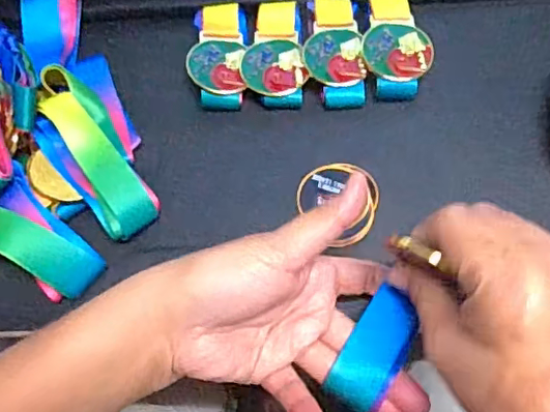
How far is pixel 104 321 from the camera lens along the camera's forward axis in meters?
0.279

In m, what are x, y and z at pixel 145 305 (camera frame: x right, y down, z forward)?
(-0.060, 0.047, 0.277)

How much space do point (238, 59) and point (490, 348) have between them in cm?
26.9

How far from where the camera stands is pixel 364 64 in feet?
1.310

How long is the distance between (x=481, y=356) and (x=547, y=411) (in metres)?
0.030

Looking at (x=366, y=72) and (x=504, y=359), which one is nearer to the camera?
(x=504, y=359)

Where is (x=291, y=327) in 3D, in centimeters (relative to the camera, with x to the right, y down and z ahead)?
(0.9, 6.4, 30.8)

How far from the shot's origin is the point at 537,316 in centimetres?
21.2

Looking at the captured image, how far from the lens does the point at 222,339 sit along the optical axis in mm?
289

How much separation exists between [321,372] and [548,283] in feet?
0.421

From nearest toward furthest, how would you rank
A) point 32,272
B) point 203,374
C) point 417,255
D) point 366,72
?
point 417,255 < point 203,374 < point 32,272 < point 366,72

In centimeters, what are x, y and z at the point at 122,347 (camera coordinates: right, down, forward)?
(-7.0, 6.5, 27.4)

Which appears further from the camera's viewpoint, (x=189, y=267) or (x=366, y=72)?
(x=366, y=72)

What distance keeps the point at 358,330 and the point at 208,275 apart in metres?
0.086

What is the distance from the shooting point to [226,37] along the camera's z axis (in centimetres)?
42.4

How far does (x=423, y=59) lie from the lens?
0.397m

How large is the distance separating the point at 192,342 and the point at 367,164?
0.201m

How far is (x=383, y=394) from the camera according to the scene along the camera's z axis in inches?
11.36

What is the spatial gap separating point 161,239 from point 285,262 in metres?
0.170

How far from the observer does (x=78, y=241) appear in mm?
363

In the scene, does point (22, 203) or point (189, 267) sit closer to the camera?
point (189, 267)

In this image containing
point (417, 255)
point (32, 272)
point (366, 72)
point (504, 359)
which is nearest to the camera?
point (504, 359)

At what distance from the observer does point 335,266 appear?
1.039 feet
